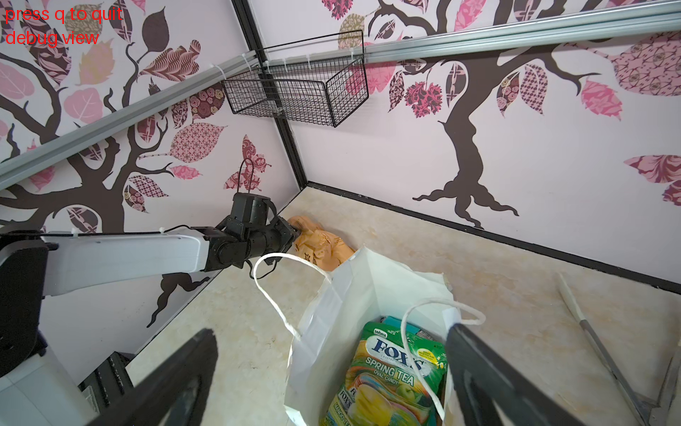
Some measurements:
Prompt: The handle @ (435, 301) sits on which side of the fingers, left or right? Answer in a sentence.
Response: To bring the tool in line with the handle @ (435, 301), nudge it right.

